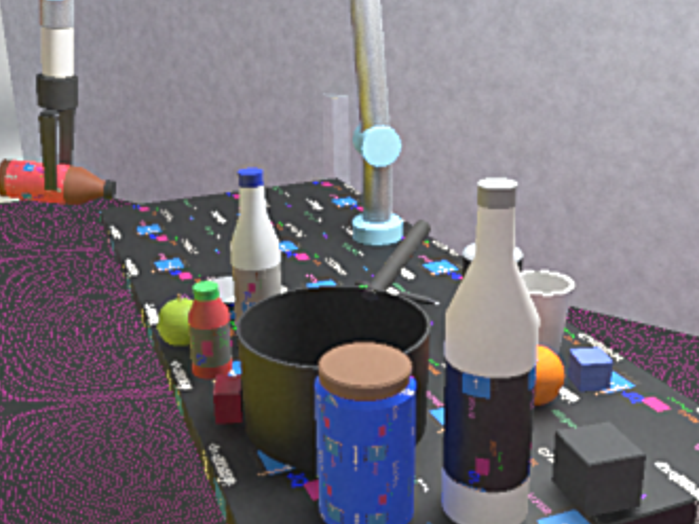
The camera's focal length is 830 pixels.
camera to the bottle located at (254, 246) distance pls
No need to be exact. 99 centimeters.
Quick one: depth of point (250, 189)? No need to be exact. Estimated at 98 centimeters.
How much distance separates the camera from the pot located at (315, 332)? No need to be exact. 97 centimeters.
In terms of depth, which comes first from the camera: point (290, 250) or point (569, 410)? Point (569, 410) is closer.
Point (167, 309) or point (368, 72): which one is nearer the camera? The closer one is point (167, 309).
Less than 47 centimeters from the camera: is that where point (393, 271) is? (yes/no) No
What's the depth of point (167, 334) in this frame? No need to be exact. That's 104 centimeters.
